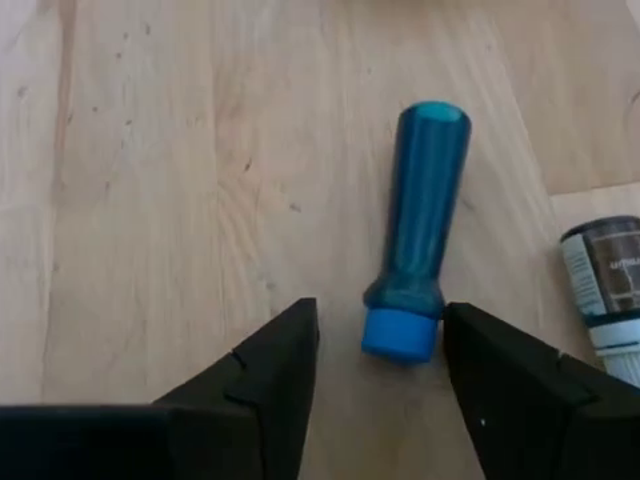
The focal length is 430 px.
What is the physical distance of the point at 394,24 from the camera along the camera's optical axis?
13.5 cm

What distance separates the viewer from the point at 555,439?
0.059 meters

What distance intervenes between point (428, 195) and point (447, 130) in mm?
16

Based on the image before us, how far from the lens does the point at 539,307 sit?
0.104 m

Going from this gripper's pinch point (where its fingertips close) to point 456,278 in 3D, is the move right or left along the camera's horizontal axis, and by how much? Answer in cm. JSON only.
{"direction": "right", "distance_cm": 2.0}

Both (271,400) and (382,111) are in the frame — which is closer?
(271,400)

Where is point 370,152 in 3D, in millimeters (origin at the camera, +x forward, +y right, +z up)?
(120, 14, 24)

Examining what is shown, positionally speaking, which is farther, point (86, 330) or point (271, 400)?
point (86, 330)

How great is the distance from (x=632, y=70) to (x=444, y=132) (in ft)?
0.263

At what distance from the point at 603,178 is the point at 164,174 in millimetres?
121

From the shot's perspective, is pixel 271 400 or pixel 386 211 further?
pixel 386 211

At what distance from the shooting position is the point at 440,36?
0.133m

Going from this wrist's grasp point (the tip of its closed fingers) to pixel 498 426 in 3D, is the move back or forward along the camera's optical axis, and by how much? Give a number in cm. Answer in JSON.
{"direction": "back", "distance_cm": 3.3}

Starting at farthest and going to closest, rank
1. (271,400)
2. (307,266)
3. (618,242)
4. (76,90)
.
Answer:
(76,90)
(307,266)
(618,242)
(271,400)

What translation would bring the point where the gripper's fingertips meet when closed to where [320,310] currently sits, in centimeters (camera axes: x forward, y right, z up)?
(-0.2, -1.5, 0.2)

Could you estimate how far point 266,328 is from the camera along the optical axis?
86 mm

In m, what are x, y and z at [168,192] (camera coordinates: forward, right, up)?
(0.118, -0.041, 0.013)

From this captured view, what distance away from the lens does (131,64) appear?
0.437ft

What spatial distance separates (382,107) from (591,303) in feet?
0.246

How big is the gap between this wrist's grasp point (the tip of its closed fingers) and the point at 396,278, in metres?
0.021

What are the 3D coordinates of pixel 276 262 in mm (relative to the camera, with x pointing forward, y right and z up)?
(111, -11, -6)

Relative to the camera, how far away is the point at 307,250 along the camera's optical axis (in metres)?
0.111

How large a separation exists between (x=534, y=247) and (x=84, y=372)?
116mm

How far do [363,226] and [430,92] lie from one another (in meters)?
0.047

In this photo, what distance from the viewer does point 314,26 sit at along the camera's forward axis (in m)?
0.136

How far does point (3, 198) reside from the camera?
12.0 cm

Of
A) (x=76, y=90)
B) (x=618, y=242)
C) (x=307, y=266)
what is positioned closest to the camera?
(x=618, y=242)
